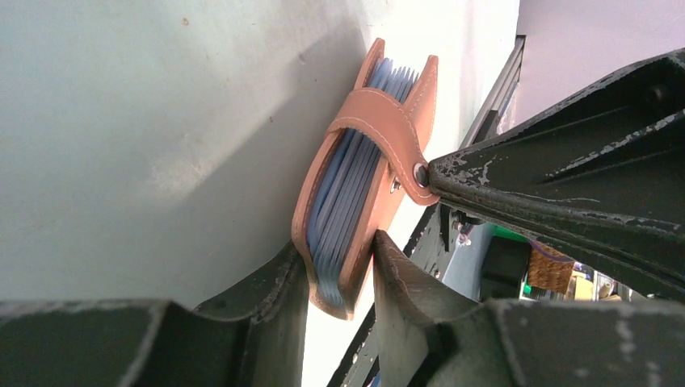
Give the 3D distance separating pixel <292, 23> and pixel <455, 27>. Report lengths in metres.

Close to 0.194 m.

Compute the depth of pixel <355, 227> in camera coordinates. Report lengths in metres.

The depth is 0.124 m.

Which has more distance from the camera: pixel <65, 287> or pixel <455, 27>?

It would be pixel <455, 27>.

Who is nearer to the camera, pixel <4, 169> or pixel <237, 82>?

Closer: pixel <4, 169>

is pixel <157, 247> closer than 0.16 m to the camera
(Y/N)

Y

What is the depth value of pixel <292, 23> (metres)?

Roughly 0.119 m from the viewpoint.

